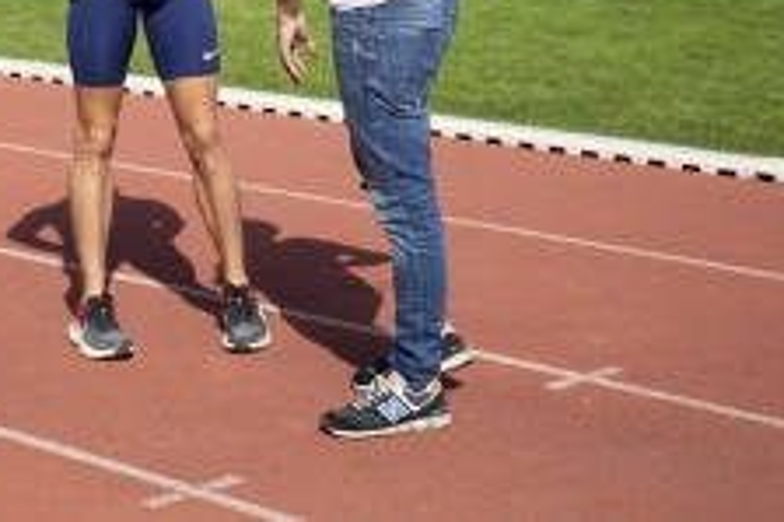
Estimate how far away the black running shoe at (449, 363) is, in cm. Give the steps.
Opposite edges: (351, 384), (469, 348)
Physical size across the view ≈ 35.2 cm
Size in the image = √((469 - 351)² + (384 - 348)²) = 123 px
Focal length ≈ 2420 px
Depth = focal length · physical size / size in the image = 2420 · 35.2 / 123 = 692.6 cm
